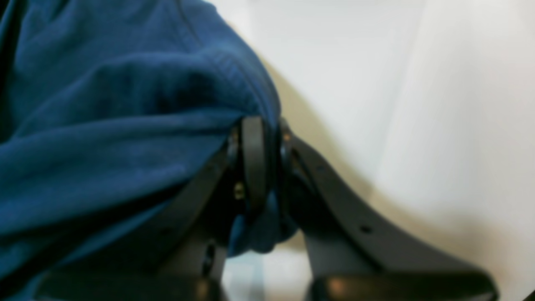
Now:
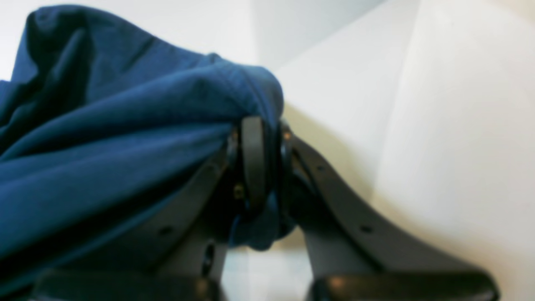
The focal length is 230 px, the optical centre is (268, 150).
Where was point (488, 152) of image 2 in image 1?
[516, 105]
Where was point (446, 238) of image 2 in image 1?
[462, 201]
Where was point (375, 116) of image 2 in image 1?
[390, 58]
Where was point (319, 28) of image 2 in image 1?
out of view
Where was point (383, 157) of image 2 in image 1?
[398, 107]
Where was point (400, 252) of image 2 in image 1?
on the gripper
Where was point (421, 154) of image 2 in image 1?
[441, 105]
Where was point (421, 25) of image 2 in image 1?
out of view
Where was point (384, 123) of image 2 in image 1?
[401, 66]
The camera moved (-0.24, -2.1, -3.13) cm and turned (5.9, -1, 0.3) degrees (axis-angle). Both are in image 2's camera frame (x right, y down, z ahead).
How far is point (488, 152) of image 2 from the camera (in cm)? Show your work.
Match in image 1: (516, 105)
Lens distortion: too large to triangulate
Depth ≈ 22.0 cm
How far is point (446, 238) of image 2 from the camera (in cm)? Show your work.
Match in image 1: (462, 201)
Lens distortion: small
Without the rotation = (462, 201) rotated by (-5.9, 1, -0.3) degrees = (475, 226)
Disparity in x = 475 − 446 = 29 px
Pixels from centre = 475 − 268 = 207 px
Depth = (focal length × move right − pixels from centre × move ahead) / disparity = (230 × (-0.24) − 207 × (-3.13)) / 29 = (-55.2 − (-647.91)) / 29 = 592.71 / 29 = 20.4 cm
